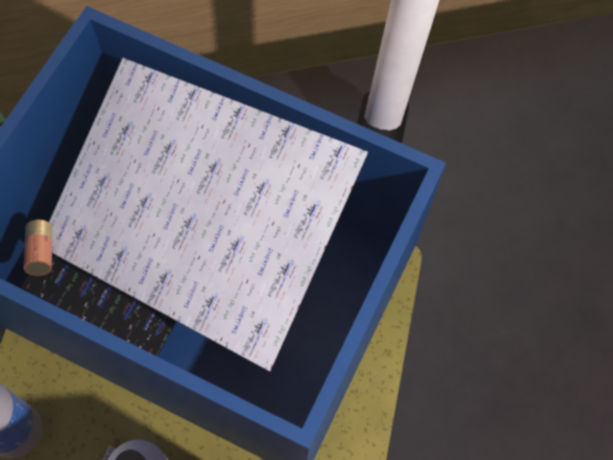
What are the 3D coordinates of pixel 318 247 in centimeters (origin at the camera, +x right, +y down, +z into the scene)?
(1.1, 1.6, 79.6)

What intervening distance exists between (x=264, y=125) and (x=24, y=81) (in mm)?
704

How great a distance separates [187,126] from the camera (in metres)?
0.878

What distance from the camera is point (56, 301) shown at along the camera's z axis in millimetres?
937

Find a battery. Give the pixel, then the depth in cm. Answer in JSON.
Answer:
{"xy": [37, 247], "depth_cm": 88.6}

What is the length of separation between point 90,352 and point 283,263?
0.216 m

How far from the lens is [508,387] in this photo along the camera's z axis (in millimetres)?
1012

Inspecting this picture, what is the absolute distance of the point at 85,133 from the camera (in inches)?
40.46

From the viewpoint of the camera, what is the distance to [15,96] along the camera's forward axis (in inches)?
56.57

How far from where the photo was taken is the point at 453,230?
3.552ft

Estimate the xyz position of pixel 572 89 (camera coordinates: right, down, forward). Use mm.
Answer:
(340, -180, 1159)

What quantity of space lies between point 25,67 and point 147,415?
64.1 cm

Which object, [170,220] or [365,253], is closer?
[170,220]

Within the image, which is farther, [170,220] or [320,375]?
[320,375]

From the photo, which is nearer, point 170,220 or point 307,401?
point 170,220

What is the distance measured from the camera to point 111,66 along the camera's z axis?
3.273ft

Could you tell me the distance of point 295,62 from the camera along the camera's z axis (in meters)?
1.526

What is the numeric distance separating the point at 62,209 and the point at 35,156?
0.066 meters
